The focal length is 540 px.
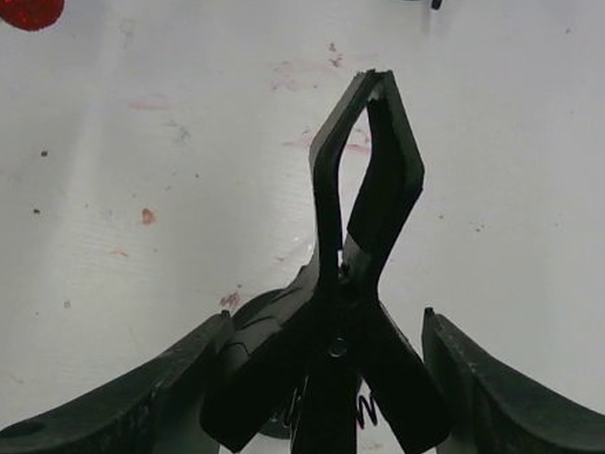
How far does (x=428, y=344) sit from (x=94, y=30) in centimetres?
44.1

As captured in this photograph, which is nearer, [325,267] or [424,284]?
[325,267]

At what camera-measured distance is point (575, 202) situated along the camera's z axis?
46.1cm

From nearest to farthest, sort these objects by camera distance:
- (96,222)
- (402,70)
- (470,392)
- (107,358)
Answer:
(470,392), (107,358), (96,222), (402,70)

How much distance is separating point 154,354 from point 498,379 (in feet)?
1.131

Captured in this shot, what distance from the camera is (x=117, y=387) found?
97 millimetres

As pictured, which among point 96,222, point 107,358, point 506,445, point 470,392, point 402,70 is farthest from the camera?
point 402,70

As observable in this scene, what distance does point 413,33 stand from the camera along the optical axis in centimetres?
50.1

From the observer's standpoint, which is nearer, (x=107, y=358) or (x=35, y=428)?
(x=35, y=428)

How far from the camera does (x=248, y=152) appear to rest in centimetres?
45.3

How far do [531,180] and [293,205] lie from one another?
21.1 centimetres

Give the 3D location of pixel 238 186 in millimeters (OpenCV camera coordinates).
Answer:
(-50, -32, 443)

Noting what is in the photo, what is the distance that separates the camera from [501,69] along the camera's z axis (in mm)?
496

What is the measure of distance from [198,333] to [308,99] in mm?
368

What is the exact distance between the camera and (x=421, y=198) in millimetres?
451

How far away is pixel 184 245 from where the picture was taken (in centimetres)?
42.6

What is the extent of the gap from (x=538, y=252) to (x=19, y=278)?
40.9 centimetres

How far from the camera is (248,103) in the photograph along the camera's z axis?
18.35 inches

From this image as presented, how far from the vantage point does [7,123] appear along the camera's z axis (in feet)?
1.464

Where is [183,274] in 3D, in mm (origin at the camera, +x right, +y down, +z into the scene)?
(-90, 36, 419)

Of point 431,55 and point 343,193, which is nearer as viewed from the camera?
point 343,193

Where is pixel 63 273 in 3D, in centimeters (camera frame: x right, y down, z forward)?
(-17.6, 3.5, 41.4)

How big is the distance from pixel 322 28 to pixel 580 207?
28.1 centimetres
